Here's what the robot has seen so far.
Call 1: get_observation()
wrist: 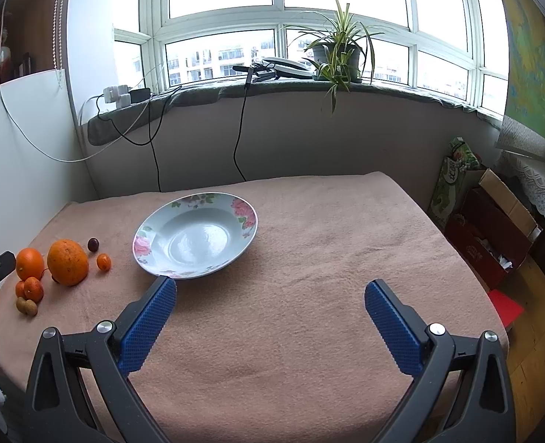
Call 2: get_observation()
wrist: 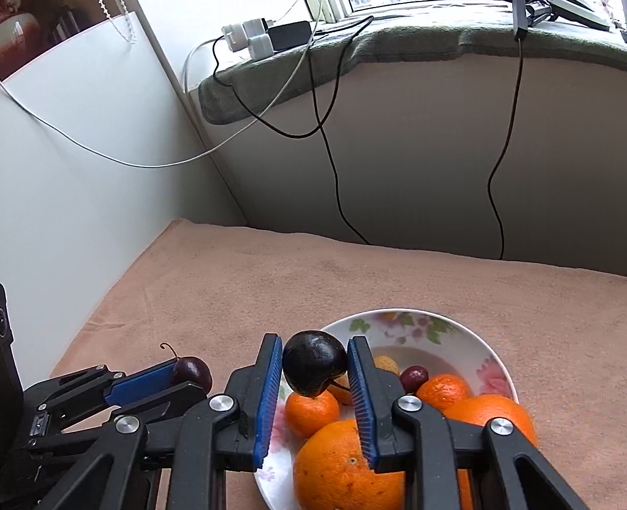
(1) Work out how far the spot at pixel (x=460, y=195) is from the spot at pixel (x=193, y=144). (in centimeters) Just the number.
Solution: 45.9
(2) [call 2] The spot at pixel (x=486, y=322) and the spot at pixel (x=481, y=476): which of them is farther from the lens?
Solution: spot at pixel (x=486, y=322)
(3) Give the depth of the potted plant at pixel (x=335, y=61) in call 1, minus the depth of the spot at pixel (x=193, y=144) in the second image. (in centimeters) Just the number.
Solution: -15.1
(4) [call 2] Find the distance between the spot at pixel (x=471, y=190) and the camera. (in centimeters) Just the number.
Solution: 34.8
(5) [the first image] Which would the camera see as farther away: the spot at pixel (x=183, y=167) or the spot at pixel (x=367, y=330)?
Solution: spot at pixel (x=183, y=167)
